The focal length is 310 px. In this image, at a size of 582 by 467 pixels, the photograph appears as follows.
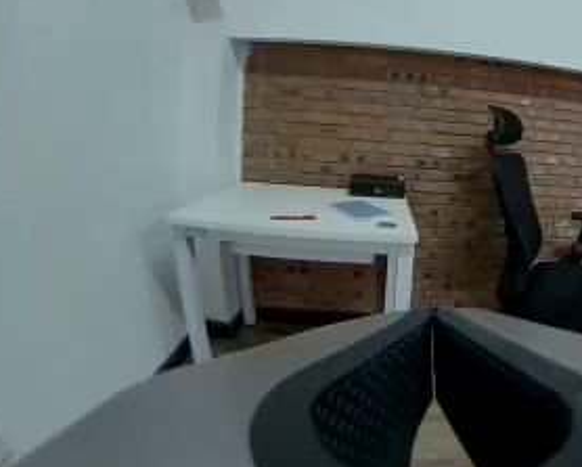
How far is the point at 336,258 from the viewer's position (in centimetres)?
107.3

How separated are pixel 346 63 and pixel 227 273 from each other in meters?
1.149

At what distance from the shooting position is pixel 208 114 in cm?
138.6

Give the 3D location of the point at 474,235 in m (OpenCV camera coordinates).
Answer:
(0.893, 0.045, 1.426)

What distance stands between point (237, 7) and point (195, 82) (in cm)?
37.8

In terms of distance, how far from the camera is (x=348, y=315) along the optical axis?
5.743 ft

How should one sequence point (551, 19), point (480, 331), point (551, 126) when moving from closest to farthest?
point (480, 331) < point (551, 19) < point (551, 126)

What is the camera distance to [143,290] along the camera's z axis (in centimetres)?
133.0

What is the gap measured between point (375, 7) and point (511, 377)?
143.6 cm

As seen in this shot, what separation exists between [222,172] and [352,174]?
0.591 metres

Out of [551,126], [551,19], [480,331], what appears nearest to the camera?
[480,331]

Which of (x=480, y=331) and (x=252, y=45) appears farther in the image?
(x=252, y=45)

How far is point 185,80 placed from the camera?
1.364 meters

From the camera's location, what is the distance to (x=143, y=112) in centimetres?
117.4

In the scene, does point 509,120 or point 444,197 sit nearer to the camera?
point 509,120

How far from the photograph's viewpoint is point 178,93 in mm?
1337

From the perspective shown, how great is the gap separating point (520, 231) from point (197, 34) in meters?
1.584

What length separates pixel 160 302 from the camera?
143.7 centimetres

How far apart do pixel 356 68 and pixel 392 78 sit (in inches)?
6.98

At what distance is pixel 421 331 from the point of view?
0.099 m

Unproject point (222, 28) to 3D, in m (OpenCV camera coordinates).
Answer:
(-0.356, -0.849, 1.267)

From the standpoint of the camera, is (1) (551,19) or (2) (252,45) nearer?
(1) (551,19)

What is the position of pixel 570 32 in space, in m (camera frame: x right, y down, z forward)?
(1.196, -0.886, 0.843)
